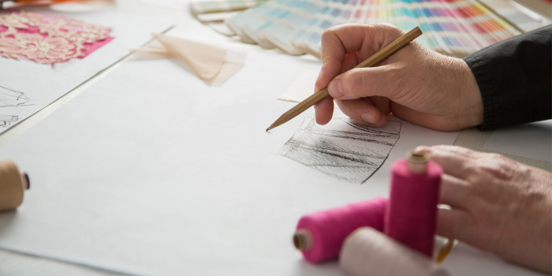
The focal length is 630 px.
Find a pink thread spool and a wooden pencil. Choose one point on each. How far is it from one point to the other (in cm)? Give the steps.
Pink thread spool: pixel (414, 202), depth ≈ 35.8 cm
Wooden pencil: pixel (364, 63), depth ≈ 51.9 cm
Offset in the image plane ≈ 9.8 cm
Depth offset = 51.9 - 35.8 = 16.1 cm
Straight-line distance = √(offset in the image plane² + depth offset²) = √(9.8² + 16.1²) = 18.8 cm
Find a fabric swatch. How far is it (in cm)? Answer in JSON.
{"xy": [197, 57], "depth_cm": 65.7}
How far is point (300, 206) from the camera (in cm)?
44.0
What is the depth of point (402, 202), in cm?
36.1
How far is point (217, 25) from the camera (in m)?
0.768
